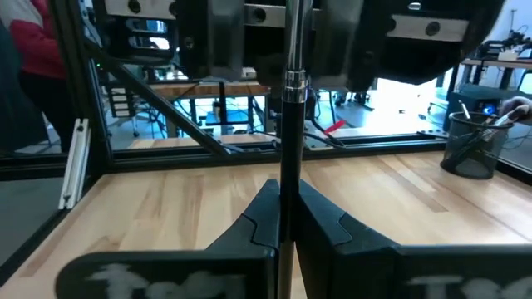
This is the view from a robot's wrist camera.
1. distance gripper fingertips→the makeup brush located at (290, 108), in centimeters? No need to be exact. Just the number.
4
